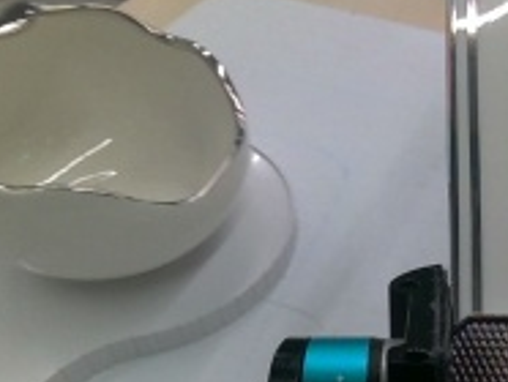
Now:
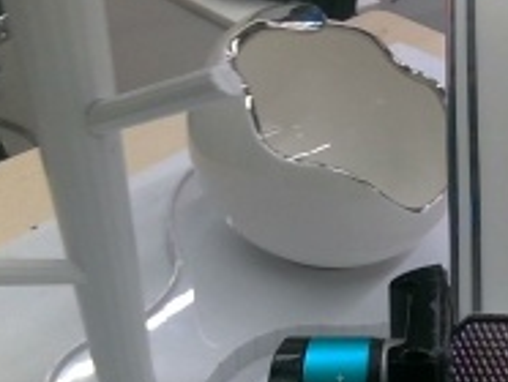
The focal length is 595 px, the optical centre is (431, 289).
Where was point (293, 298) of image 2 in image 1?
[100, 316]
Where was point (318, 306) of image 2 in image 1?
[127, 318]
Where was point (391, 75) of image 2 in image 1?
[154, 49]
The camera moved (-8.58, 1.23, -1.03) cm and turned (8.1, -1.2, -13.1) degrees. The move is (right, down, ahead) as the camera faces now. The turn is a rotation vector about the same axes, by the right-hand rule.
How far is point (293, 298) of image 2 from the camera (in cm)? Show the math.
Same point in image 1: (100, 316)
Lens distortion: small
Without the rotation = (100, 316) rotated by (-8.1, 1.2, 13.1) degrees = (107, 325)
Parallax in x = 107 - 293 = -186 px
Pixels from centre = 107 - 431 = -324 px
Depth = (focal length * move right - pixels from centre * move ahead) / parallax = (595 * (-8.58) - (-324) * (-1.03)) / (-186) = (-5105.1 - 333.72) / (-186) = -5438.82 / (-186) = 29.2 cm
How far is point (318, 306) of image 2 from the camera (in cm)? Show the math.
Same point in image 1: (127, 318)
Lens distortion: small
Without the rotation = (127, 318) rotated by (-8.1, 1.2, 13.1) degrees = (132, 333)
Parallax in x = 132 - 318 = -186 px
Pixels from centre = 132 - 431 = -299 px
Depth = (focal length * move right - pixels from centre * move ahead) / parallax = (595 * (-8.58) - (-299) * (-1.03)) / (-186) = (-5105.1 - 307.97) / (-186) = -5413.07 / (-186) = 29.1 cm
